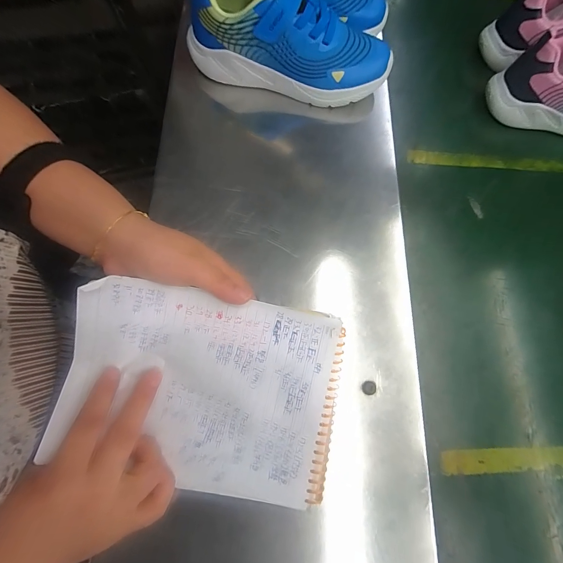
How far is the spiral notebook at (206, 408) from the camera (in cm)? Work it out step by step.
Edges: (69, 369), (334, 414)
Physical size ≈ 21.2 cm
Size in the image = sqrt((334 - 69)^2 + (414 - 369)^2) = 269 px
Focal length ≈ 310 px
Distance from the camera = focal length * physical size / size in the image = 310 * 21.2 / 269 = 24.4 cm
